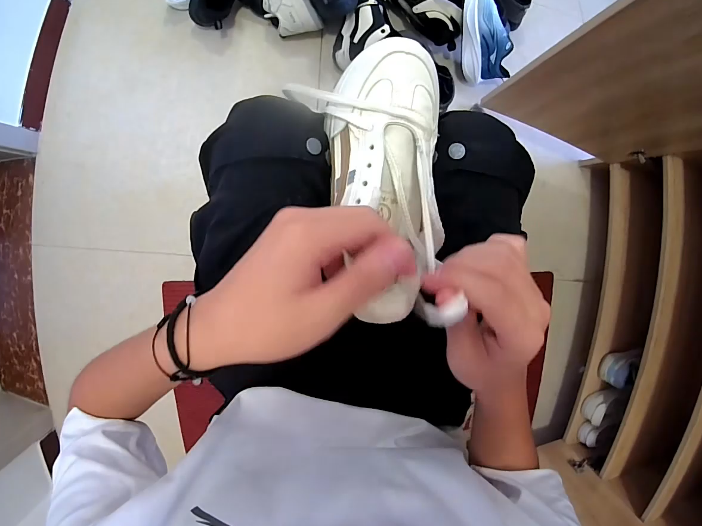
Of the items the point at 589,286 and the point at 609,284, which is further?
the point at 589,286

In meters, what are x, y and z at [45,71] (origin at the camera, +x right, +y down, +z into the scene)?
(-0.852, -0.559, 0.665)

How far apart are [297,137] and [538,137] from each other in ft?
2.665

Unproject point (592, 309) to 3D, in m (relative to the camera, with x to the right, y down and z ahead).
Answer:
(0.695, 0.130, 0.882)

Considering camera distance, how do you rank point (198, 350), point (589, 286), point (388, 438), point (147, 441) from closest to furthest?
1. point (198, 350)
2. point (147, 441)
3. point (388, 438)
4. point (589, 286)

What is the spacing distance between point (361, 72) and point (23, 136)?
1.007 metres

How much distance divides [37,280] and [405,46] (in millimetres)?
1081

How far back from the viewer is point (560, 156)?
2.753ft

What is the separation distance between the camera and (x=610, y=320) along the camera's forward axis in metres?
0.736

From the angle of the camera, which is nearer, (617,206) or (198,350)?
(198,350)

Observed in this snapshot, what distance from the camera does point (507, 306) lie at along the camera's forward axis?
0.196m

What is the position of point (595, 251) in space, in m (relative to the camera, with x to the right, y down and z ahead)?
(0.692, -0.031, 0.868)

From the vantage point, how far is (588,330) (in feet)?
2.920

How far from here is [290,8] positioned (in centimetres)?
64.8

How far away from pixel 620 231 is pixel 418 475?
30.49 inches

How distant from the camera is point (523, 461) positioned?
325 millimetres

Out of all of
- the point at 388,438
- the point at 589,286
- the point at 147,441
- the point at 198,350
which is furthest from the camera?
the point at 589,286

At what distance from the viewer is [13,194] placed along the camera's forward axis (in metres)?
0.737

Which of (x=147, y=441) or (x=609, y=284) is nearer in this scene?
(x=147, y=441)

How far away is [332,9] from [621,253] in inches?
33.17

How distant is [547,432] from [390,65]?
1.119 meters

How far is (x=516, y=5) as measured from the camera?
2.252ft

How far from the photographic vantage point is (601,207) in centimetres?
85.8
